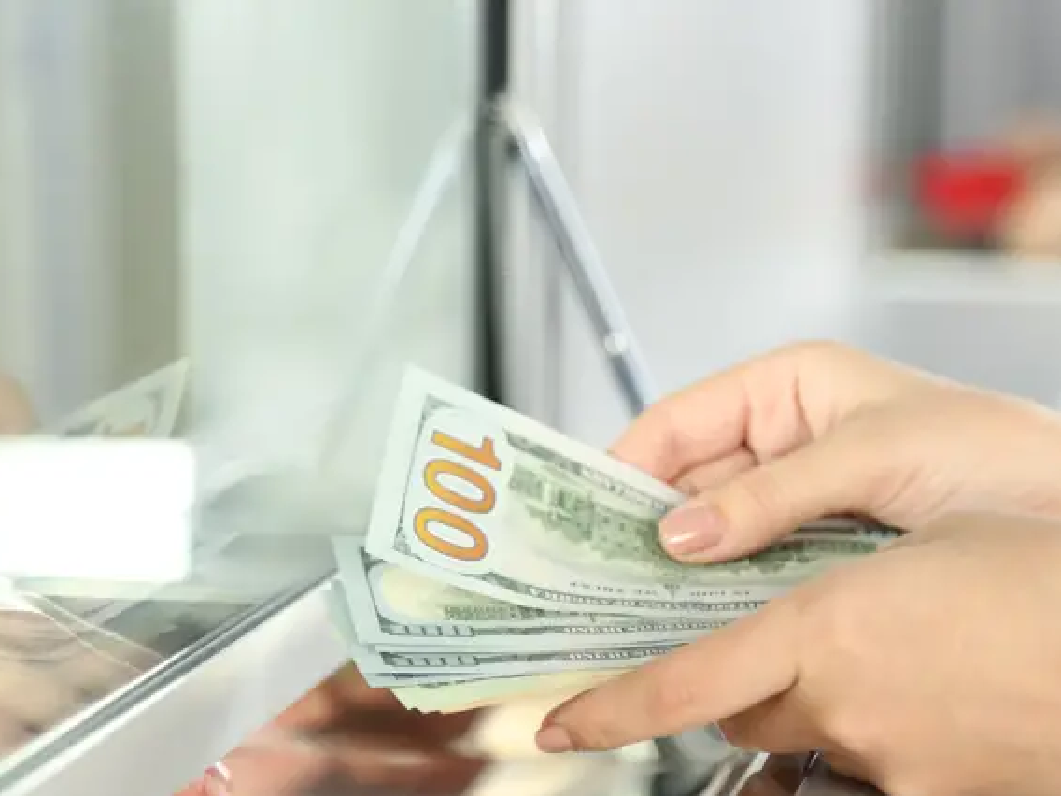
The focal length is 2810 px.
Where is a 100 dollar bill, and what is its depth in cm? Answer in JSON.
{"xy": [555, 518], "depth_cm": 83.2}
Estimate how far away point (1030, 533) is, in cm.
77.7
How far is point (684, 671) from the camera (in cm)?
74.8
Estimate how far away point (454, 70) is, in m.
1.01
